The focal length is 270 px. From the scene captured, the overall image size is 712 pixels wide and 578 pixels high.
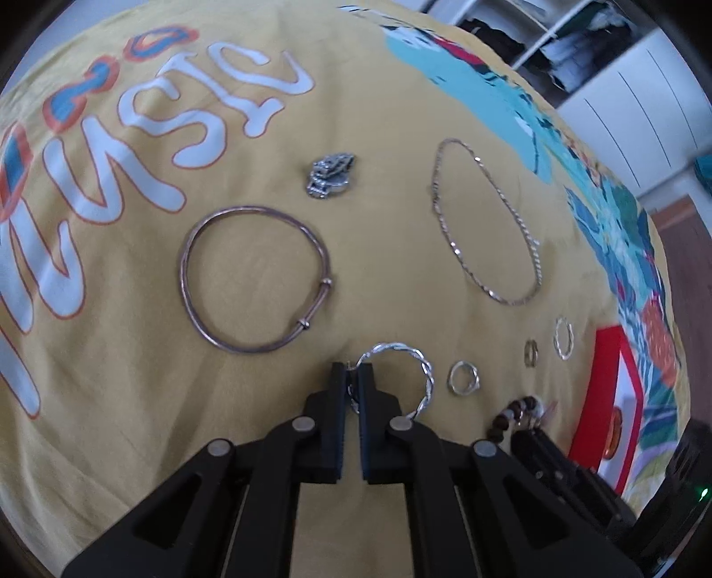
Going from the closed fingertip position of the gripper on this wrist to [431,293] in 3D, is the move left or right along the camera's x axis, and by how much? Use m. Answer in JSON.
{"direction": "right", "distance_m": 0.043}

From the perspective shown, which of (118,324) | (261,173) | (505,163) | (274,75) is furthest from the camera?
(505,163)

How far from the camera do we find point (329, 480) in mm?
62

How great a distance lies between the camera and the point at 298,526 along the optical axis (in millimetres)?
81

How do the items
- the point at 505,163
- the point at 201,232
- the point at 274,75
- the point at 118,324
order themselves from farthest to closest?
the point at 505,163
the point at 274,75
the point at 201,232
the point at 118,324

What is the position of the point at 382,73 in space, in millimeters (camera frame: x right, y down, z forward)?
(29, -225, 201)

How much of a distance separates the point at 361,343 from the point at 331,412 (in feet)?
0.14

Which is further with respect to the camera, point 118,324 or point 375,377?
point 375,377

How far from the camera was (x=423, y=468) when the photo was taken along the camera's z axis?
0.184ft

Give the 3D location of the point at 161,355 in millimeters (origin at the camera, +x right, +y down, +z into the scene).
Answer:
(-72, 21, 83)

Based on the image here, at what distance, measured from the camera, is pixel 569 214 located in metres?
0.27

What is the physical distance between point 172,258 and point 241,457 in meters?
0.08

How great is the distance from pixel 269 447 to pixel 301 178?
126 millimetres

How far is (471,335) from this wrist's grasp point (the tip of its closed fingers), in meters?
0.07

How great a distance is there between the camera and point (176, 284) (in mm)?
94

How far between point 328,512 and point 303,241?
122 millimetres

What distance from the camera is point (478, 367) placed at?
141 mm

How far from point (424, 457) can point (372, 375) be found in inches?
1.78

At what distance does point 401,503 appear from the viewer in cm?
10.0

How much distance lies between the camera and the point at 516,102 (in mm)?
376

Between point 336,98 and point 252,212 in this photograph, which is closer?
point 252,212

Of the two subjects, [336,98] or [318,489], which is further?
[336,98]

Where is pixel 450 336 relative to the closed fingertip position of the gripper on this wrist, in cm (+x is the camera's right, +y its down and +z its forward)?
(5.3, -1.5, 0.8)

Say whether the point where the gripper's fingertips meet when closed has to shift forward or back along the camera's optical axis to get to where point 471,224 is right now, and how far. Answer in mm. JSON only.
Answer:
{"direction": "forward", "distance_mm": 43}

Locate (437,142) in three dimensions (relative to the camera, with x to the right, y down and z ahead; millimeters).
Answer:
(70, -129, 189)

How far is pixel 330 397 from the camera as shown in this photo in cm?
8.8

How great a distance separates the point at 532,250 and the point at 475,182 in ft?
0.26
